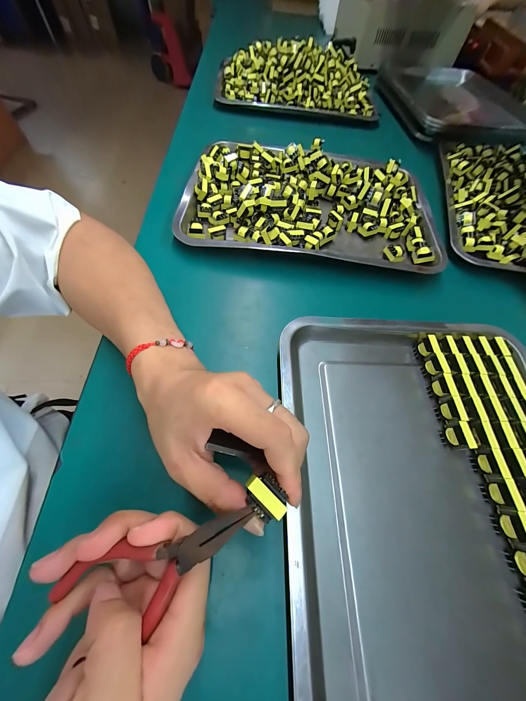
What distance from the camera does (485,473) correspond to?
233mm

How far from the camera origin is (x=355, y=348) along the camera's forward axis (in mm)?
295

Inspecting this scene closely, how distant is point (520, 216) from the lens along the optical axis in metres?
0.376

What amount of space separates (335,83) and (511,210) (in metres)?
0.496

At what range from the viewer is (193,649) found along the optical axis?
12.5 centimetres

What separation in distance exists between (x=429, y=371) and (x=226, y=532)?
261 millimetres

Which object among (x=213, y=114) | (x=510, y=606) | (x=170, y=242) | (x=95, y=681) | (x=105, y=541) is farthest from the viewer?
(x=213, y=114)

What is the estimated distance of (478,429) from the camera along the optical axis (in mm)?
241

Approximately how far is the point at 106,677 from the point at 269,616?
0.641 m

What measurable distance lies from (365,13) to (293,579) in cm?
121.1

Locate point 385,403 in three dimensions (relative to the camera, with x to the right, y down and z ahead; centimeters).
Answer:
(13.1, 5.7, 26.7)

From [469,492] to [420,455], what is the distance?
0.052 meters

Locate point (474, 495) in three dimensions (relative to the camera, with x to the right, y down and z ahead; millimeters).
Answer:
(200, 137, 235)

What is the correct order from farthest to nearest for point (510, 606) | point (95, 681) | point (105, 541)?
1. point (510, 606)
2. point (105, 541)
3. point (95, 681)

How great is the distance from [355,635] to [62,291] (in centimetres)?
38.9

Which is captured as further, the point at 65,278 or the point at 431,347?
the point at 431,347

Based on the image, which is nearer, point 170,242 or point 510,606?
point 510,606

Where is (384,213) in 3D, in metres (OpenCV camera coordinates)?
(0.190, -0.215, 0.390)

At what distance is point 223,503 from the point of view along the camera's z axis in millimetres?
142

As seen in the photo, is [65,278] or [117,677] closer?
[117,677]

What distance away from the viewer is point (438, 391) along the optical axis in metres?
0.263

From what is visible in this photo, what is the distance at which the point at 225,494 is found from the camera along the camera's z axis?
144 millimetres

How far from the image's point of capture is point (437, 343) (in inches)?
11.17
